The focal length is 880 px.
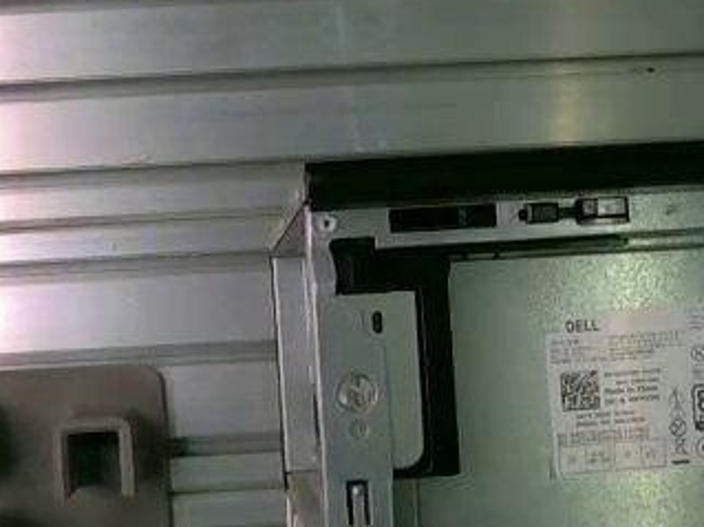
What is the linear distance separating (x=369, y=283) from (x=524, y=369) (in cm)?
4.8

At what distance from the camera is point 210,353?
37.4 centimetres

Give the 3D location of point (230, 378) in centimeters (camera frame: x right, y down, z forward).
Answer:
(-5.3, 5.0, 37.4)

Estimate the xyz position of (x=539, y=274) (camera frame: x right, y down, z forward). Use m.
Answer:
(0.048, 0.003, 0.232)

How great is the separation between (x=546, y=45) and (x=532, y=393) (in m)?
0.223

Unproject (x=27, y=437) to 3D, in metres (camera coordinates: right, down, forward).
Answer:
(-0.138, 0.074, 0.355)

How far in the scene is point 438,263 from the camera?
21.9 centimetres

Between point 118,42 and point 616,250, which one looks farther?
point 118,42

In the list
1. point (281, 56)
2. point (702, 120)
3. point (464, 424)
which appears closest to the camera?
point (464, 424)

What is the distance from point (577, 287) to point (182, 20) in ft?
0.756

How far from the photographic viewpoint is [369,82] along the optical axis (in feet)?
1.291

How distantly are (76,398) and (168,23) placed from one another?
0.169 metres

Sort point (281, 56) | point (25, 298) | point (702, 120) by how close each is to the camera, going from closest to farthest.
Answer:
point (25, 298)
point (281, 56)
point (702, 120)

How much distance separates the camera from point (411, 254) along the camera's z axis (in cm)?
21.8

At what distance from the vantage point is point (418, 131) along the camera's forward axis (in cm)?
39.5

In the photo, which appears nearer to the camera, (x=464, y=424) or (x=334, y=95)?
(x=464, y=424)

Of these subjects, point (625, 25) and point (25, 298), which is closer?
point (25, 298)

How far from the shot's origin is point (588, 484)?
0.231 m

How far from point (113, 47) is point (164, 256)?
9.5cm

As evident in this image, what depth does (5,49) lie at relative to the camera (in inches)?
14.64

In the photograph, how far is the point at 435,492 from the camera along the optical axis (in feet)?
0.735

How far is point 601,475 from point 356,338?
76 millimetres

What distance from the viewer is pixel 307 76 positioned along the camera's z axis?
0.390m
